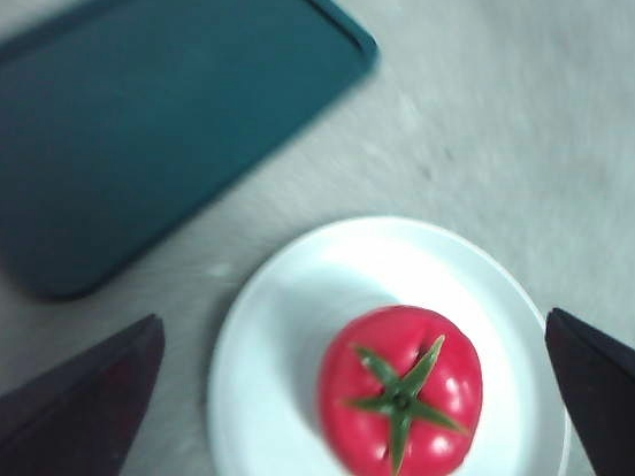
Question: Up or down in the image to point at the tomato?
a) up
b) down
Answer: b

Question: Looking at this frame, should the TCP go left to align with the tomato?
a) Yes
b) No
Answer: b

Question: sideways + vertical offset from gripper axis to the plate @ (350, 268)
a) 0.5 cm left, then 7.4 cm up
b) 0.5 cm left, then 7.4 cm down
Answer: b

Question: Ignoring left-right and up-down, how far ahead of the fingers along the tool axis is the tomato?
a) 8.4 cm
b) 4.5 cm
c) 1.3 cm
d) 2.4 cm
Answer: a

